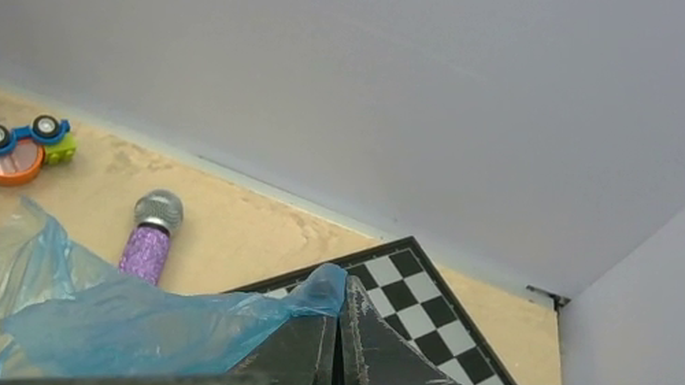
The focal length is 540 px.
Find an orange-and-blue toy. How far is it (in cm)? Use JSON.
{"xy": [8, 155], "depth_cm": 54.6}
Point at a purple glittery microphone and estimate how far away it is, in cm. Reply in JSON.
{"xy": [158, 210], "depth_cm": 56.0}
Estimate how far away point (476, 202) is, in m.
0.666
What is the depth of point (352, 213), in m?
0.703
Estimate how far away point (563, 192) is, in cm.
63.1
